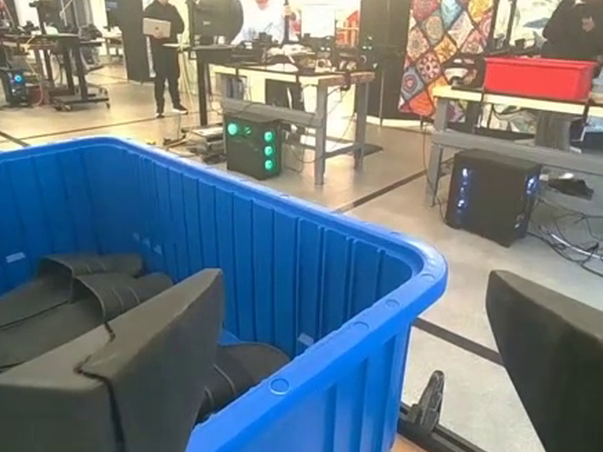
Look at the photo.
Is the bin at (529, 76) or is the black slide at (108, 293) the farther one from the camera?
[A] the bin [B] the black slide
[A] the bin
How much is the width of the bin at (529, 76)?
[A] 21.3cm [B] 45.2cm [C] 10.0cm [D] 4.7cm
[A] 21.3cm
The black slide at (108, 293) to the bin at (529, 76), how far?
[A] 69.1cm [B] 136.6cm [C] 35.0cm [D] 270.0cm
[D] 270.0cm
